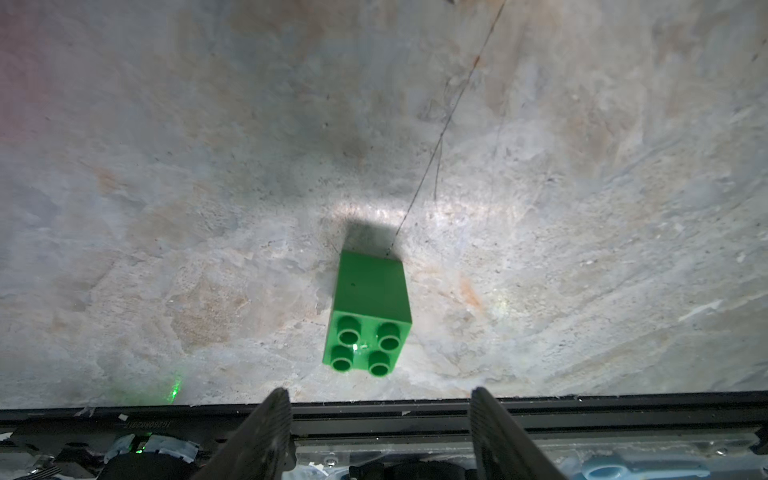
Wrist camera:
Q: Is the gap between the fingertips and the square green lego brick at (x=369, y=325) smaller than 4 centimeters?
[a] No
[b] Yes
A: b
